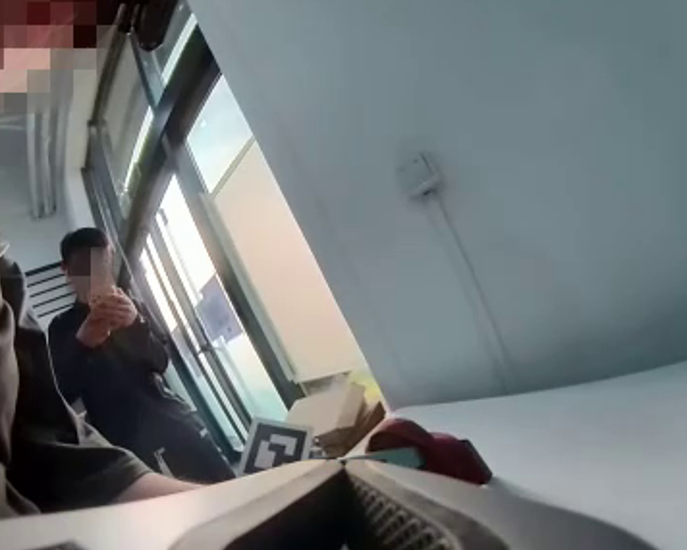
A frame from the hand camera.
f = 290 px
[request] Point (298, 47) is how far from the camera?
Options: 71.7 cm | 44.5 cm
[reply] 71.7 cm
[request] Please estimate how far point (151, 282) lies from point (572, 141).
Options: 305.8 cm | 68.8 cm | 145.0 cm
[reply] 305.8 cm
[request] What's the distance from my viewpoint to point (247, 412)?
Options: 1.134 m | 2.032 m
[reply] 2.032 m
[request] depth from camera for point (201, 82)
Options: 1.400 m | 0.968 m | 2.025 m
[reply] 1.400 m
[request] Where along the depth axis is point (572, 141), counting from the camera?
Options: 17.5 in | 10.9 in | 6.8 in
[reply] 17.5 in
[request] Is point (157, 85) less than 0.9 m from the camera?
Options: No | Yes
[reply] No
